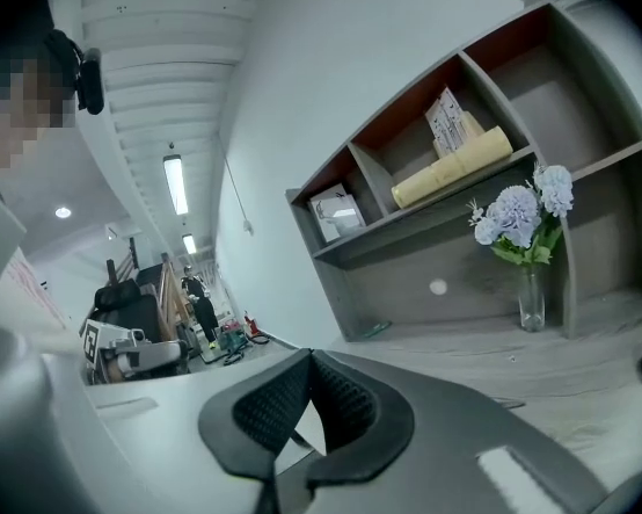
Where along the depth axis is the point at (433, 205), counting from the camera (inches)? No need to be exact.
15

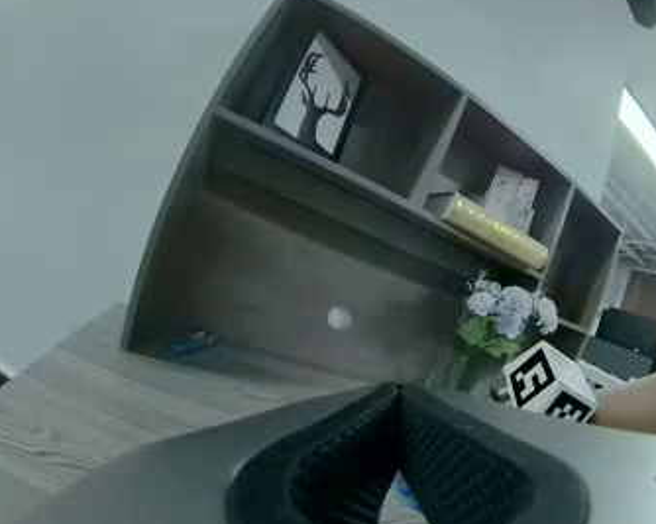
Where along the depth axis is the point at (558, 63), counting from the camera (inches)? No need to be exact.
22

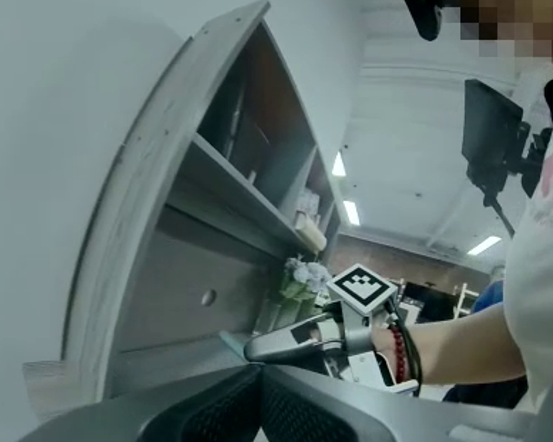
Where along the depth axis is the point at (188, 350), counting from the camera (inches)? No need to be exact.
16

